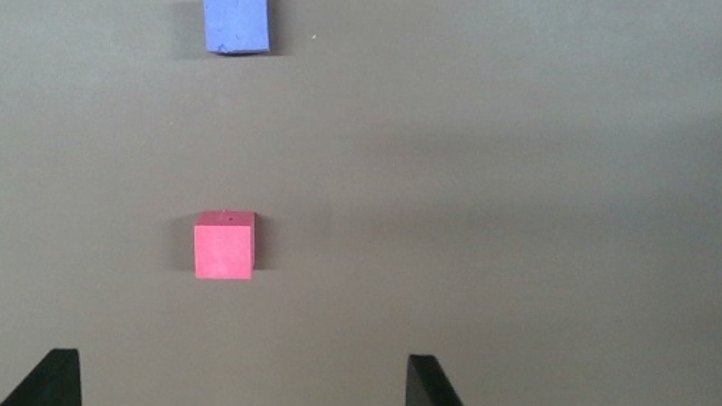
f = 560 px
### To pick up the pinkish-red cube at (225, 233), how wide is it across?
0.062 m

### What's the depth of the pinkish-red cube at (225, 233) in this frame?
0.583 m or so.

### What's the range from the camera to the purple-blue cube at (235, 12)?
The camera is 0.543 m from the purple-blue cube at (235, 12).

